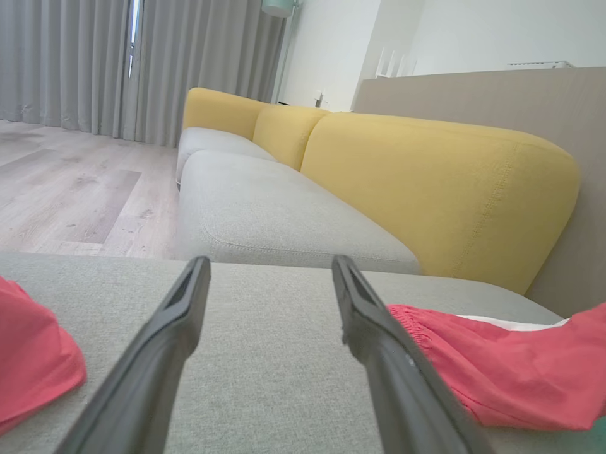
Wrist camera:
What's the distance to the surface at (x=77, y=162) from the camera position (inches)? 77.0
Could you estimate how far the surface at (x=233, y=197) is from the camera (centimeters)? 79.3
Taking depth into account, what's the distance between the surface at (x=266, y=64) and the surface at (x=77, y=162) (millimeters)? 2272
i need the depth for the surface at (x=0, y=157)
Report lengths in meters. 1.642
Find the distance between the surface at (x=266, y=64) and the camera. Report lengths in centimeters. 340.3
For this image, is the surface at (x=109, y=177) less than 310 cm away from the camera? Yes
